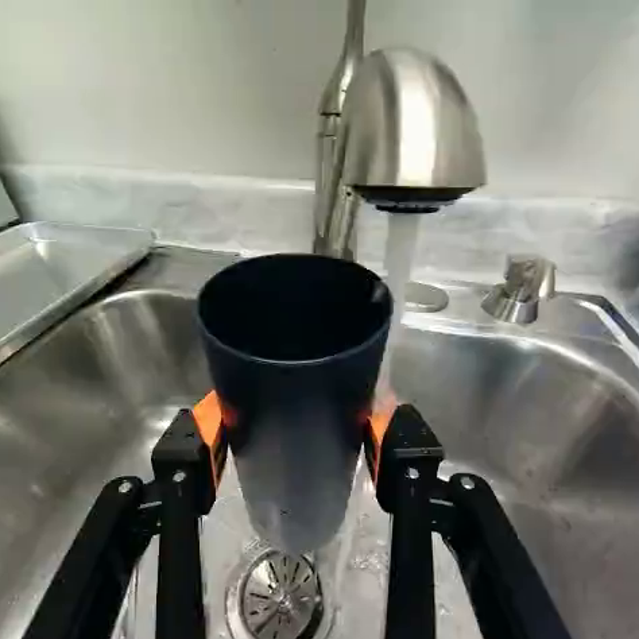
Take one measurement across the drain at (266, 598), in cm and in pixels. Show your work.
True size ≈ 9.8 cm
Endpoints: (228, 598), (322, 598)
Size in the image = 322 − 228 = 94 px
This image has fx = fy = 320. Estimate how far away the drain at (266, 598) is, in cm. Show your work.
Depth = focal length × true size / size in the image = 320 × 9.8 / 94 = 33.4 cm
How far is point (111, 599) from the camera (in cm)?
9.7
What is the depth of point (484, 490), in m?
0.116
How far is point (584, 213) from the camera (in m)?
0.349
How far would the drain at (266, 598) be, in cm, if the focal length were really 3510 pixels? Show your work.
Depth = focal length × true size / size in the image = 3510 × 9.8 / 94 = 365.9 cm
